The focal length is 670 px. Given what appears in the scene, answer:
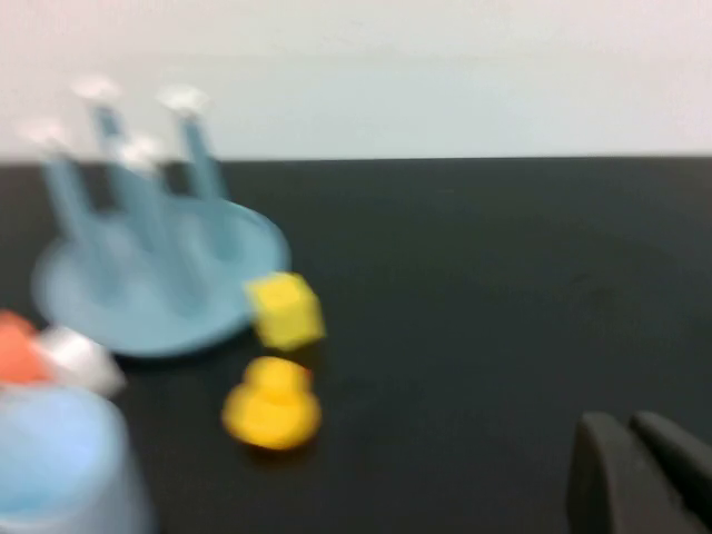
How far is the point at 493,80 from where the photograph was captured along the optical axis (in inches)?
20.28

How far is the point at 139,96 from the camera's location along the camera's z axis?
54.6 centimetres

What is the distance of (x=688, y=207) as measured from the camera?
1.599 feet

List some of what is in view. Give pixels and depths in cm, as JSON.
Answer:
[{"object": "stand", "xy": [146, 302], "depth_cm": 43.0}]

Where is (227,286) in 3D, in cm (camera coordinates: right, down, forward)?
(-7.9, 0.8, 44.1)

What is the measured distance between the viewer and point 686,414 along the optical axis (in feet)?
1.15

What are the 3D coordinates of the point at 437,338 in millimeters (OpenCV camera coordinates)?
(54, 38, 400)

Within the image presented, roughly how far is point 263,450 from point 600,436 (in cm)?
26.8

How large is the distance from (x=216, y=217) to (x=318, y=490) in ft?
0.65

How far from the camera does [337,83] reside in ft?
1.73

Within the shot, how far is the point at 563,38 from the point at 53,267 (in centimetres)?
39.3

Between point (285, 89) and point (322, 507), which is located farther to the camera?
point (285, 89)

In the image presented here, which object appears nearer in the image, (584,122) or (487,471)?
(487,471)

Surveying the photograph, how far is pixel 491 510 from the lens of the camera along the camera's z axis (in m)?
0.32

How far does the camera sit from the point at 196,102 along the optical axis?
405mm

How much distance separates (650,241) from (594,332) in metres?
0.10

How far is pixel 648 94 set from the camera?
0.51m
